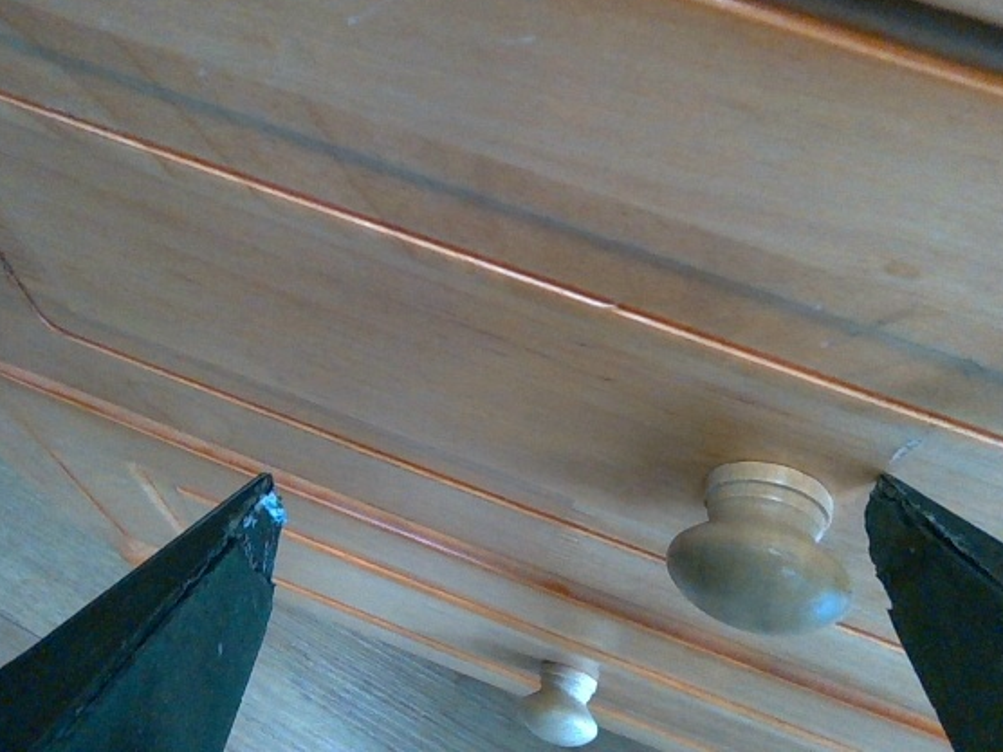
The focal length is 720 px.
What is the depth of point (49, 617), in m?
0.388
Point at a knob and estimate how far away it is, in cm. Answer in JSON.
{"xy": [749, 567], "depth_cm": 9.3}
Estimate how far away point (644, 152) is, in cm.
6.9
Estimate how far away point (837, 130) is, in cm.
6.1
